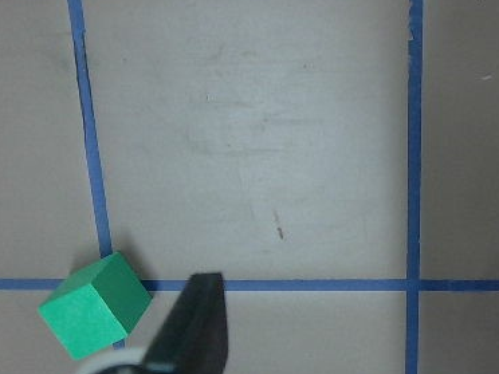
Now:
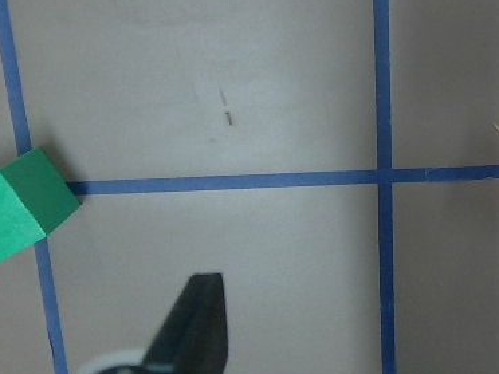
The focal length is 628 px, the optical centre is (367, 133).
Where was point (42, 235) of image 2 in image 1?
[123, 335]
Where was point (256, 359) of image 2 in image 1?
out of view
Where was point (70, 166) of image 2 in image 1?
[144, 268]
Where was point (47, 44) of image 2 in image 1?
[129, 169]
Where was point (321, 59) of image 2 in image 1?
[361, 188]
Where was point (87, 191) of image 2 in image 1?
[158, 287]
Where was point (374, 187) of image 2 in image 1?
[403, 293]
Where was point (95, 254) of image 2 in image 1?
hidden
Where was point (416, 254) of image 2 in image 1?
[437, 350]
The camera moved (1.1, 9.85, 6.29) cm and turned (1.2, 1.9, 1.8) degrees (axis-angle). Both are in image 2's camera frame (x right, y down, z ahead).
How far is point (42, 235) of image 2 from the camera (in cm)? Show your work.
In image 1: (123, 335)
Lens distortion: small
With the camera's turn undone = (123, 335) rotated by (-1.2, -1.9, -1.8) degrees = (104, 361)
Shift in y = 361 - 235 = 126 px
Pixels from centre = 361 - 133 = 228 px
Depth = (focal length · move down - pixels from centre · move ahead) / shift = (628 · 9.85 - 228 · 6.29) / 126 = (6185.8 - 1434.12) / 126 = 4751.68 / 126 = 37.7 cm
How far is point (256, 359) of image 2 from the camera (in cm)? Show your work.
In image 1: out of view, so can't triangulate
Depth ≈ 45.4 cm
